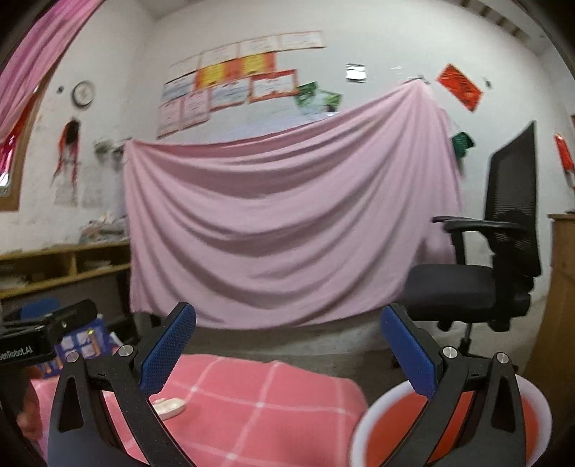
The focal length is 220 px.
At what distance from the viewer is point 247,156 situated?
1017mm

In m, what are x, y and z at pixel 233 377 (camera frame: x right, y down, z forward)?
(-0.080, 0.213, 0.289)

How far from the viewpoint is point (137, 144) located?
1.076m

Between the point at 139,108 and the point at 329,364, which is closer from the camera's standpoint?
the point at 329,364

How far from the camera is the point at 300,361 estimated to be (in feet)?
3.463

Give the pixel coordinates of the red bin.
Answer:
(392, 428)

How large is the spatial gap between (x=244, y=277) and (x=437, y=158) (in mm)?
1133

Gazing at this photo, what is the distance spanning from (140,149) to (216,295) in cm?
100.5

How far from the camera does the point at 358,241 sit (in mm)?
967

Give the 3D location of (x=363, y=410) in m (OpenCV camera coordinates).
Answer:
(0.106, 0.231, 0.219)

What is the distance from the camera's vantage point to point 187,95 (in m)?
1.109

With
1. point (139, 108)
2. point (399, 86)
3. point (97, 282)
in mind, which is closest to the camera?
point (399, 86)

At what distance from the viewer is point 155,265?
1056 mm

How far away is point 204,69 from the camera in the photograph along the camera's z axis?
1084 millimetres

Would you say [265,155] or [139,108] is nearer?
[265,155]

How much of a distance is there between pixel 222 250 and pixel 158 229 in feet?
1.325

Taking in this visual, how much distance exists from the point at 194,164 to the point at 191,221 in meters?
0.304

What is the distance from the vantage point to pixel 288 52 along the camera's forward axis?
1.001m
